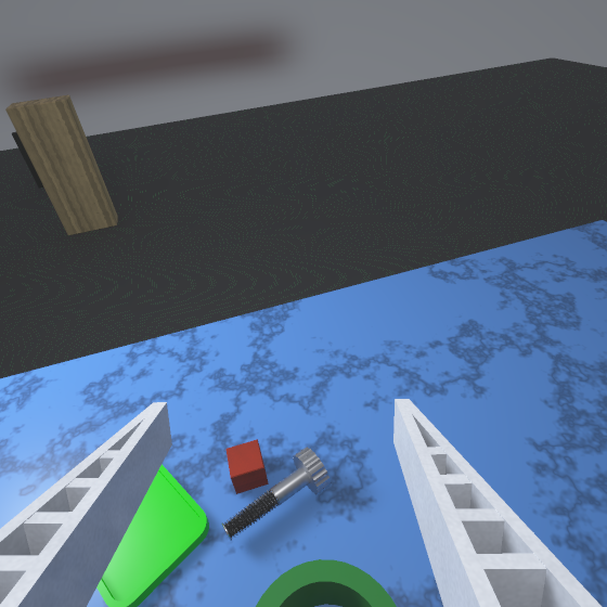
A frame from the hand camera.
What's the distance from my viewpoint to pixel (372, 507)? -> 35.8 cm
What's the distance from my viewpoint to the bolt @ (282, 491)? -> 34.9 cm
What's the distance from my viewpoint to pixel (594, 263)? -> 59.8 cm
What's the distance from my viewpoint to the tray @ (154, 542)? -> 34.8 cm
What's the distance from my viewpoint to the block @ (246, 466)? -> 36.5 cm
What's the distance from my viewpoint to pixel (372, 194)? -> 248.9 cm
